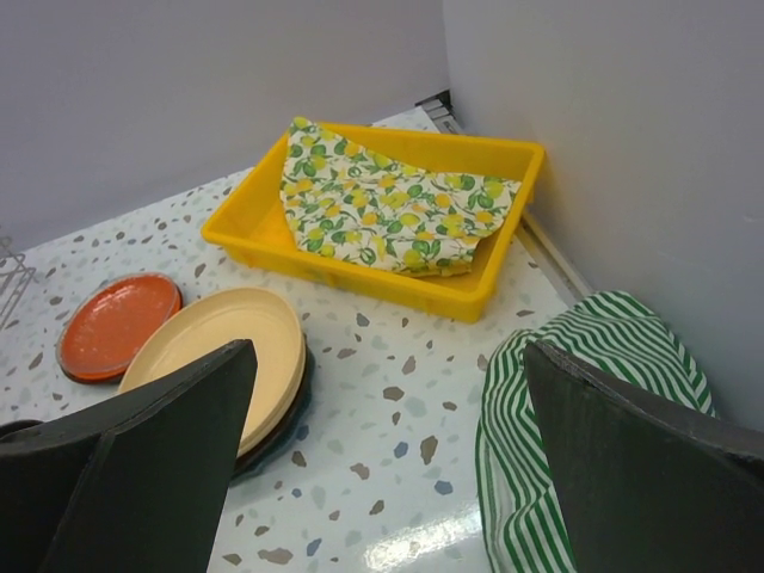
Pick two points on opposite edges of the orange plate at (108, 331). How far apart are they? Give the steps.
True span ≈ 15.4 cm
Edges: (69, 376), (159, 274)
Apparent span = sqrt((159 - 69)^2 + (376 - 274)^2) = 136 px
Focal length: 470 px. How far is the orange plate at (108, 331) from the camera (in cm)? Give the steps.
Distance from the camera = focal length * true span / apparent span = 470 * 15.4 / 136 = 53.2 cm
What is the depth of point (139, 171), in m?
0.745
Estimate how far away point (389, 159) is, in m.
0.666
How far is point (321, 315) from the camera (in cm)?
54.5
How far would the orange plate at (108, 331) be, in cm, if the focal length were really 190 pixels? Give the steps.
Distance from the camera = focal length * true span / apparent span = 190 * 15.4 / 136 = 21.5 cm
